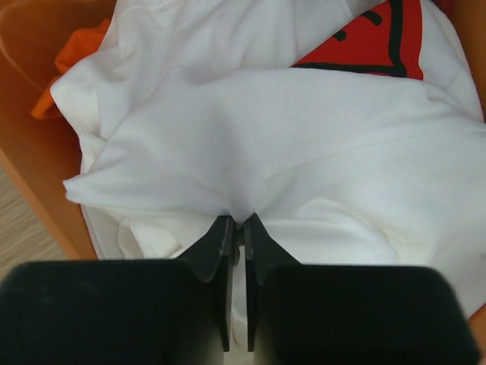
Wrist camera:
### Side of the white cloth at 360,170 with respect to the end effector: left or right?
right

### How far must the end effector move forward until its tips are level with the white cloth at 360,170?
1.5 cm

